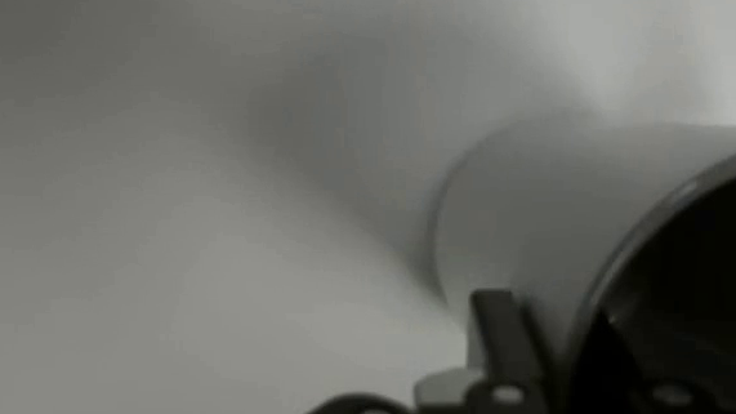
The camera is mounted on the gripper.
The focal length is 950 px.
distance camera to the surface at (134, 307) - 26.9 cm
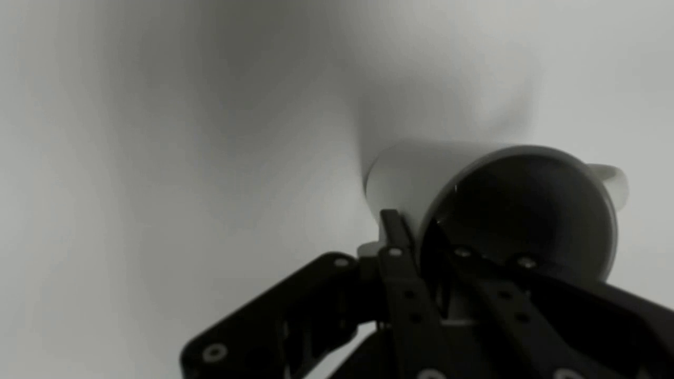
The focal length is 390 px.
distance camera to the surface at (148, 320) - 30.9 cm
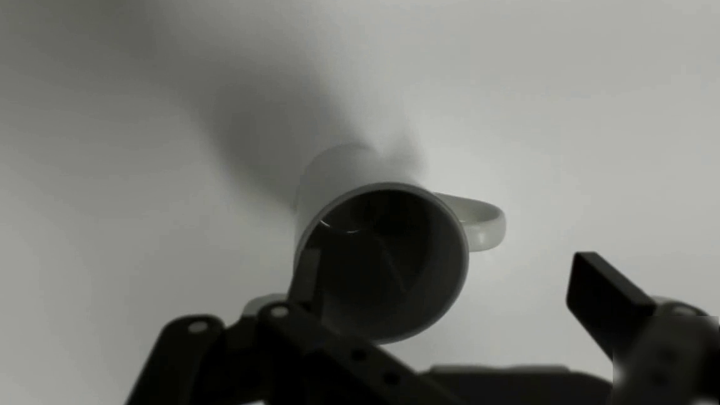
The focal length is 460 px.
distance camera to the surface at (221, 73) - 29.4 cm
